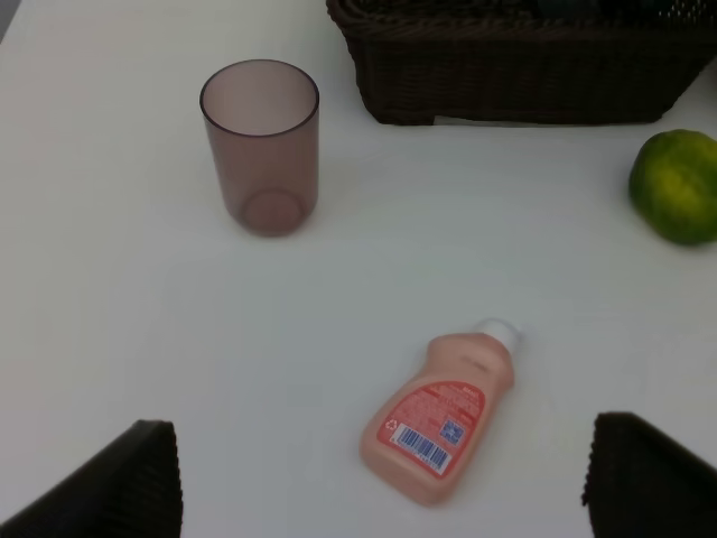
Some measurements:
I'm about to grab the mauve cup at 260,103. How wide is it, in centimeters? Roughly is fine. ~6 cm
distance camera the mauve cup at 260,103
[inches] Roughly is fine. ~17 in
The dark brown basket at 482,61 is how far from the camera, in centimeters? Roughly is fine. ~47 cm
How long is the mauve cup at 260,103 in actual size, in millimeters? ~111 mm
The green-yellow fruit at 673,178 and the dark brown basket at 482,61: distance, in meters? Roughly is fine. ~0.15 m
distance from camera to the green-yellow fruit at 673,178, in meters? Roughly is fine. ~0.45 m
